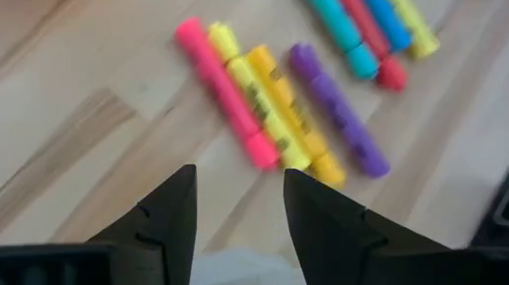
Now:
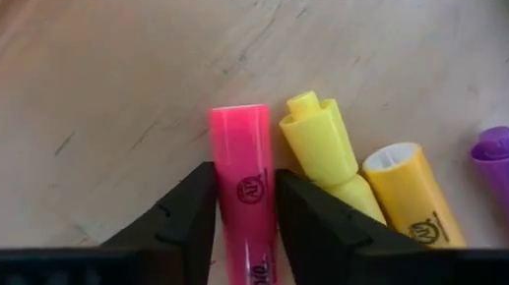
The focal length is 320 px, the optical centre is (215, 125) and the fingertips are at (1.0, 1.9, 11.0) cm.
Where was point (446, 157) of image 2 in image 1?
[280, 54]
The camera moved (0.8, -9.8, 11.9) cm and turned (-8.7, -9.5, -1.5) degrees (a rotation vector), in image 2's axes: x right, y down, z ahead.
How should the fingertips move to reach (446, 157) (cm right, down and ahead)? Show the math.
Match in image 1: (280, 54)
Lens distortion: small
Without the rotation = (280, 54) rotated by (8.7, 9.5, 1.5) degrees = (345, -2)
Shift in y = -2 − 157 = -159 px
Pixels from centre = -2 − 125 = -127 px
Depth = (focal length × move down − pixels from centre × move ahead) ÷ shift = (320 × (-9.8) − (-127) × 11.9) ÷ (-159) = (-3136 − (-1511.3)) ÷ (-159) = -1624.7 ÷ (-159) = 10.2 cm
Right of the camera = (x − centre x) × depth ÷ focal length = (446 − 215) × 10.2 ÷ 320 = 7.4 cm
Down from the camera = (y − centre y) × depth ÷ focal length = (157 − 125) × 10.2 ÷ 320 = 1.0 cm
Offset = (right, down, depth) − fingertips = (7.4, 1.0, 10.2) − (1.0, 1.9, 11.0) = (6.4, -0.9, -0.8) cm
Between the fingers? no
